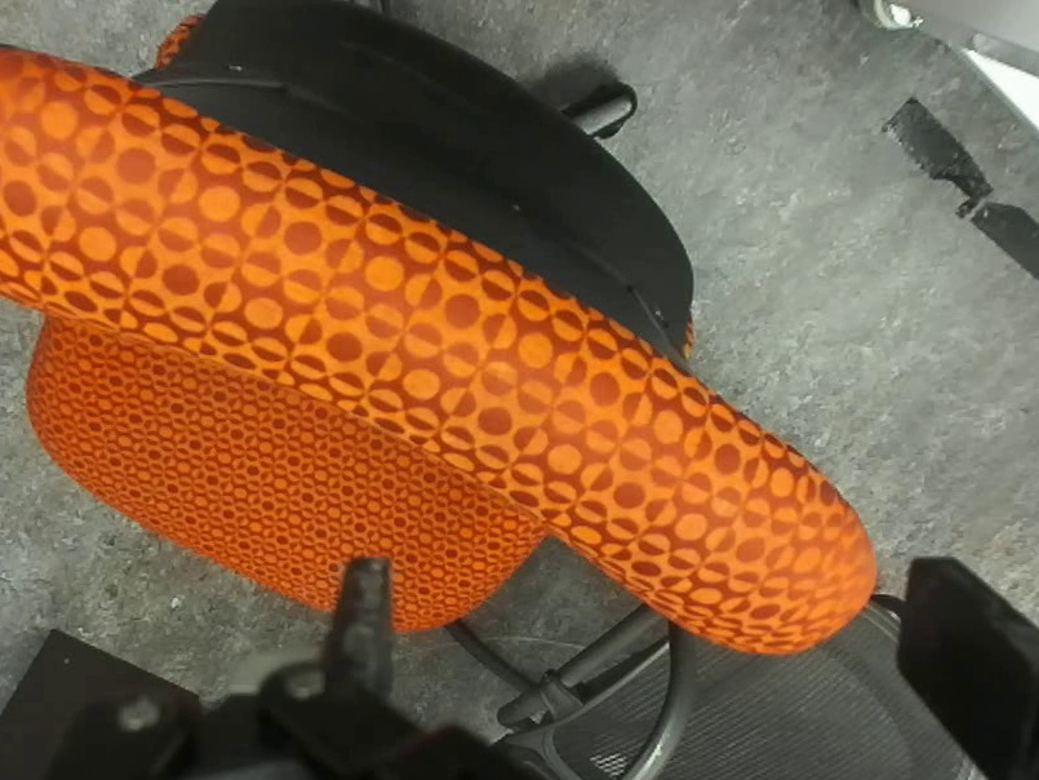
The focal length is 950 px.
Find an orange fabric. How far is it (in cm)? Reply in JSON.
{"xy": [115, 211], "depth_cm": 32.1}
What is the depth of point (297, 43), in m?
0.650
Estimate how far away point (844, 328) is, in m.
1.296
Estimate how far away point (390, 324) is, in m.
0.332
